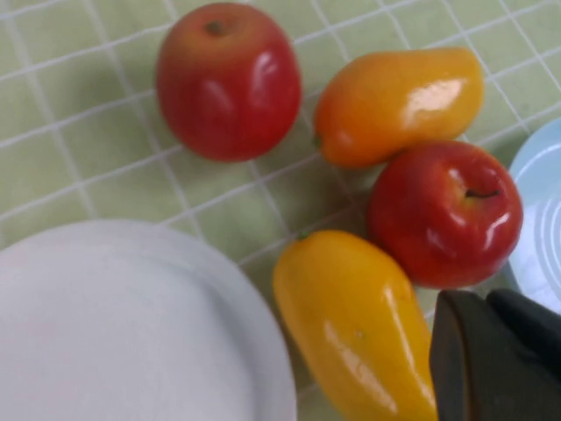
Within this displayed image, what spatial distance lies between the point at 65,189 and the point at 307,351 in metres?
0.167

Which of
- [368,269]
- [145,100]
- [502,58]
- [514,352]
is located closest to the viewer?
[514,352]

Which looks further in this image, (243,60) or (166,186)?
(166,186)

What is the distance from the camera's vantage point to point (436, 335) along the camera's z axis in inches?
4.57

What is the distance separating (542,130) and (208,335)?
0.890 ft

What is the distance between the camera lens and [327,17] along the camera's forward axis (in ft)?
1.257

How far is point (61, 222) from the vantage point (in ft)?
0.993

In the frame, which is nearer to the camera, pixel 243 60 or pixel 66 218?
pixel 243 60

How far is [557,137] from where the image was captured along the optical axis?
0.378 m

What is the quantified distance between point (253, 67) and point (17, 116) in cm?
15.3

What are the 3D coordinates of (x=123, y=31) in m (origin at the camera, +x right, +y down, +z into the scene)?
(-0.101, -0.122, 0.350)

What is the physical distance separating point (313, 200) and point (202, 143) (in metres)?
0.084

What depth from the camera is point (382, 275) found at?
0.870ft

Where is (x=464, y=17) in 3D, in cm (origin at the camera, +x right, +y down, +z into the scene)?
(14.2, -15.2, 40.5)

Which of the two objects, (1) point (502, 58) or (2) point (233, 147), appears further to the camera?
(1) point (502, 58)

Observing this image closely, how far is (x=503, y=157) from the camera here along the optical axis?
0.367m

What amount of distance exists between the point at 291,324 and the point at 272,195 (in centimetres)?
9.0

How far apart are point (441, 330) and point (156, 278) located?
0.213 meters

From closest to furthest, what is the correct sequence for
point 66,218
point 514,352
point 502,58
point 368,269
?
point 514,352 < point 368,269 < point 66,218 < point 502,58

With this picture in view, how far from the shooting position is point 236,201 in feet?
1.064

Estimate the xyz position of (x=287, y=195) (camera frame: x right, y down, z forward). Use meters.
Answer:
(0.006, -0.014, 0.332)

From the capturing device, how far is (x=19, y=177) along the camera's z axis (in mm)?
307

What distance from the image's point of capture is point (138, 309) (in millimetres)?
292
